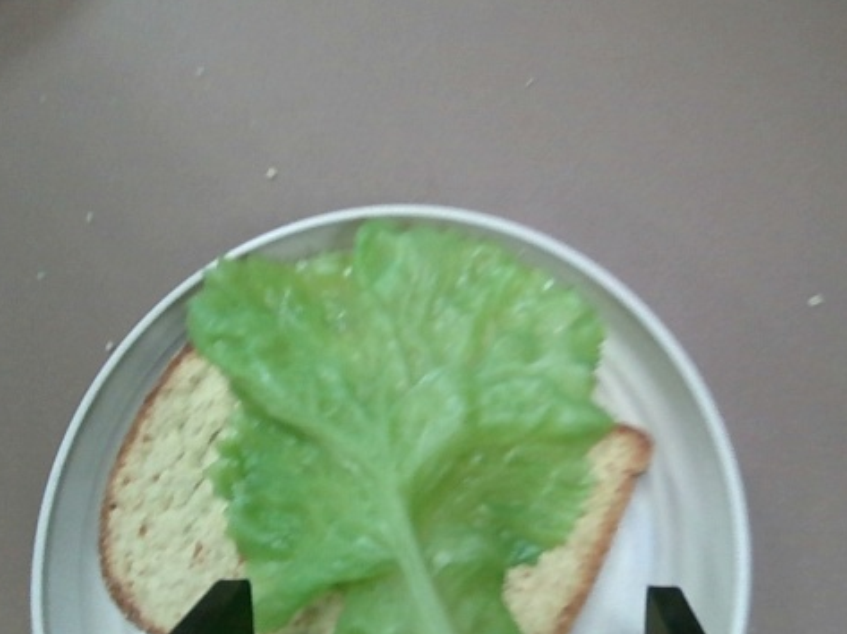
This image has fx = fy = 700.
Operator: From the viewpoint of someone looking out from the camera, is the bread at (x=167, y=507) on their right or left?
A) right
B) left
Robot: B)
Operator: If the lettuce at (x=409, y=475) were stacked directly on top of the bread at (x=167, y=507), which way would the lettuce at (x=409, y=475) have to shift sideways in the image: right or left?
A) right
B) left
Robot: B)
